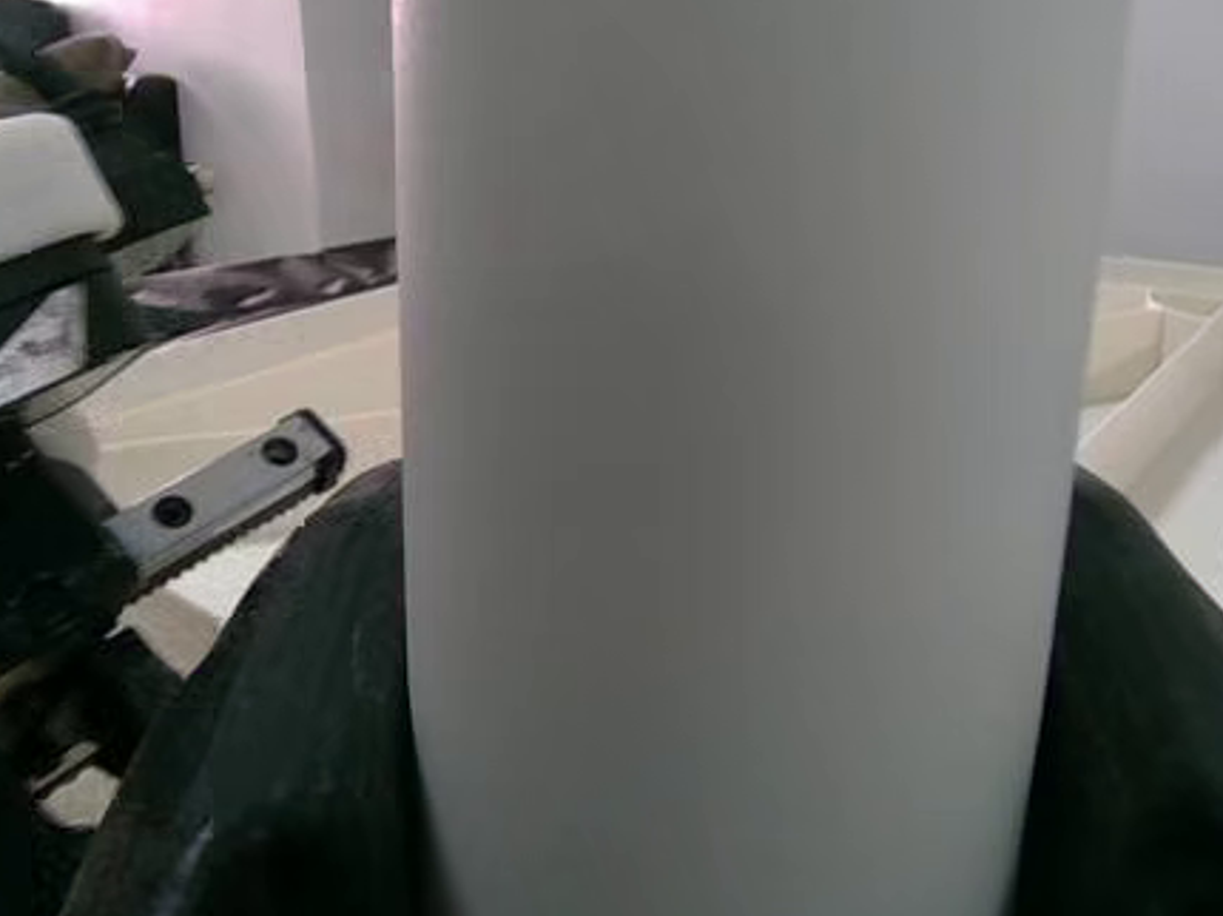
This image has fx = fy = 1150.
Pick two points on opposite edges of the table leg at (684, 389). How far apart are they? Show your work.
Real span ≈ 3.7 cm
Edges: (405, 389), (1076, 389)
Apparent span = 1076 - 405 = 671 px
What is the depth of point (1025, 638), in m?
0.061
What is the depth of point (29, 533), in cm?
12.9
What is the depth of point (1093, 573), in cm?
6.7
